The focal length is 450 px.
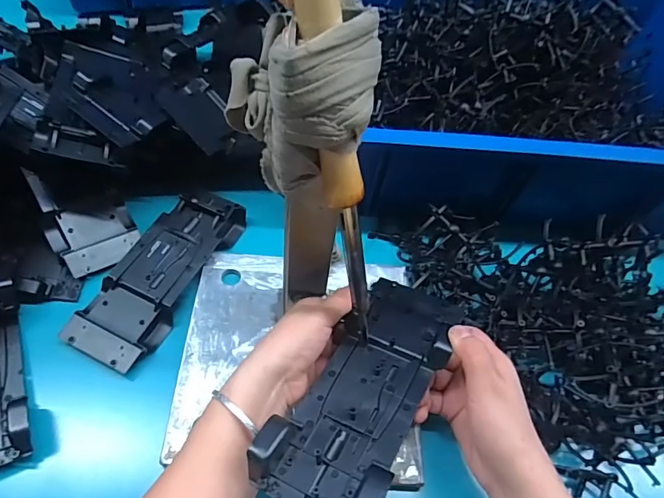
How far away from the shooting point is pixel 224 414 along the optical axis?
0.269 m

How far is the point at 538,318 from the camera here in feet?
1.266

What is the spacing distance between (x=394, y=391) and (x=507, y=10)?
371 mm

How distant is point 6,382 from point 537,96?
0.563m

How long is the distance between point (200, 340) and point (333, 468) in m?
0.169

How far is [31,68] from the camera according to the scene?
0.425 m

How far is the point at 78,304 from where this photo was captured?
0.382m

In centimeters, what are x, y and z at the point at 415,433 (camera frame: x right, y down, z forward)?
(6.3, 14.2, 34.1)

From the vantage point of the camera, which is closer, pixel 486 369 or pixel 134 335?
pixel 486 369

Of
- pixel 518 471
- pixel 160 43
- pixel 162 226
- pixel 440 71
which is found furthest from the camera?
pixel 160 43

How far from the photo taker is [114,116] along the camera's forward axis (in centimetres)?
38.8

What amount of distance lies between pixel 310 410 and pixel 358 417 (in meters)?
0.032

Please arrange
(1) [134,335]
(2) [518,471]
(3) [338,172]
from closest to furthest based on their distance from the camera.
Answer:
(3) [338,172], (2) [518,471], (1) [134,335]

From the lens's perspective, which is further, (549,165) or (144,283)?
(549,165)

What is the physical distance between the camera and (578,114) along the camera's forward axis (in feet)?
1.597

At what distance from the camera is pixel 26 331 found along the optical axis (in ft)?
1.177

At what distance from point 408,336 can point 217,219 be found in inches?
8.36

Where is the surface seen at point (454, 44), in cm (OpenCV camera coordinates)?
(11.8, -20.0, 48.2)

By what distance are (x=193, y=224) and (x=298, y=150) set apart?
225mm

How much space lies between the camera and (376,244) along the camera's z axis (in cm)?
45.7

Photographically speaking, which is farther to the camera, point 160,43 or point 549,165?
point 160,43

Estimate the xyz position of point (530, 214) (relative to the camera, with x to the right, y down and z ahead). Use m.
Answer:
(0.185, -0.030, 0.453)

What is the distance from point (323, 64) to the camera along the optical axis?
204 millimetres
